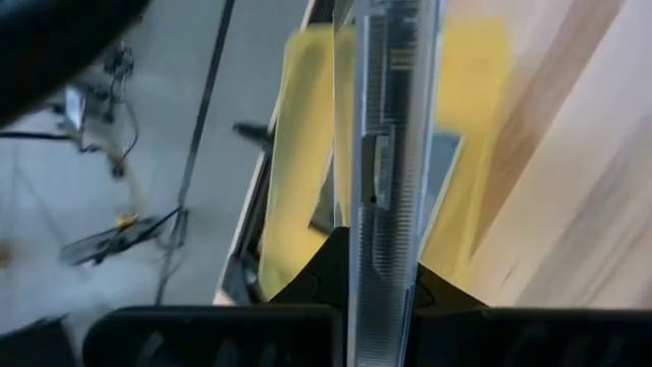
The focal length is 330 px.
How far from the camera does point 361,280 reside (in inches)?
2.51

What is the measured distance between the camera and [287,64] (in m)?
0.303

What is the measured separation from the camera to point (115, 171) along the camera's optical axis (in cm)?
270.3

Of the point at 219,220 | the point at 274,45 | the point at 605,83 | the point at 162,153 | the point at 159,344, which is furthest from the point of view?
the point at 162,153

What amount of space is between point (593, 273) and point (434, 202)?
4.77 inches

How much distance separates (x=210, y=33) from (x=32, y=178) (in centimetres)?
339.9

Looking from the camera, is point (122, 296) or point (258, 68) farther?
point (122, 296)

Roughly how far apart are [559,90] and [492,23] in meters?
0.073

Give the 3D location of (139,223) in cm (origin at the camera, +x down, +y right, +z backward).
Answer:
(23.6, -121.4, -210.4)

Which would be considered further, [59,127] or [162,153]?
[59,127]

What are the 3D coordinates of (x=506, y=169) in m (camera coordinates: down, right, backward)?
(-0.014, 0.141, -0.259)

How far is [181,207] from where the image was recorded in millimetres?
2152

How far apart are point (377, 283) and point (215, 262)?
2.079 meters

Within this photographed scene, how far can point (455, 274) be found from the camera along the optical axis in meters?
0.284

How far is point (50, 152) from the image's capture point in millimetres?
3407

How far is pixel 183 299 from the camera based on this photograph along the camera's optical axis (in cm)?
220.1

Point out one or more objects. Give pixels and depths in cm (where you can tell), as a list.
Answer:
- held case (382, 204)
- tray (295, 153): 34.5 cm

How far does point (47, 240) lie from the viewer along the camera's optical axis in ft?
12.068
